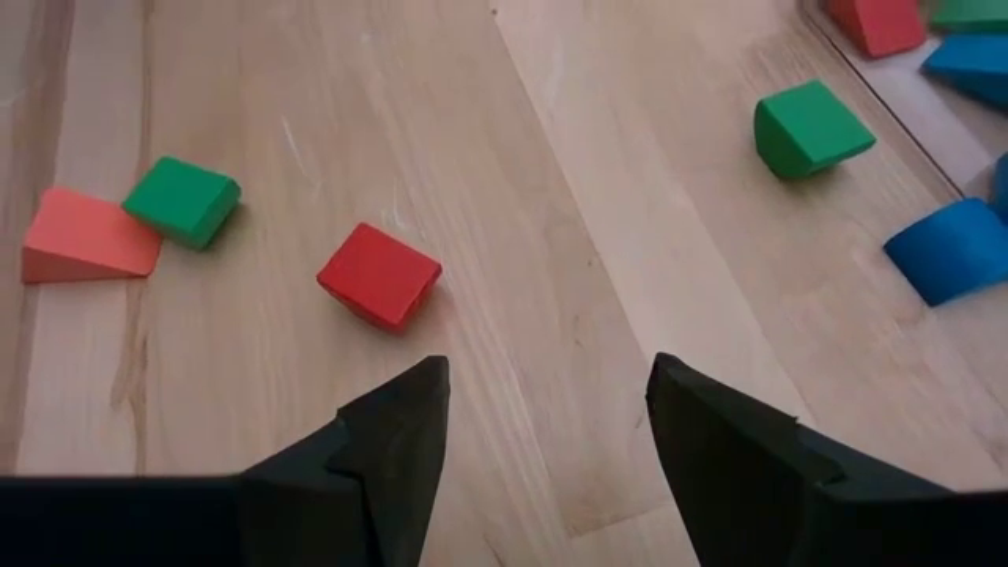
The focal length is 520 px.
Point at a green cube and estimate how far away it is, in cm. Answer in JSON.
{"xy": [813, 134], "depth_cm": 20.6}
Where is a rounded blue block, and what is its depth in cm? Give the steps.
Location: (947, 252)
Opposite edges: (933, 215), (973, 290)
Span in pixels = √((973 - 933)² + (290 - 215)²) = 85 px
True span ≈ 3.0 cm
Depth = focal length × true span / span in pixels = 520 × 3.0 / 85 = 18.4 cm
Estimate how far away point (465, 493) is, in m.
0.175
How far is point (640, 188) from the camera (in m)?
0.224
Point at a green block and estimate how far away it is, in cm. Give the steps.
Location: (183, 197)
Opposite edges: (162, 232), (201, 169)
Span in pixels = √((201 - 162)² + (232 - 169)²) = 74 px
True span ≈ 3.1 cm
Depth = focal length × true span / span in pixels = 520 × 3.1 / 74 = 21.8 cm
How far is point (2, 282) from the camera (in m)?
0.226
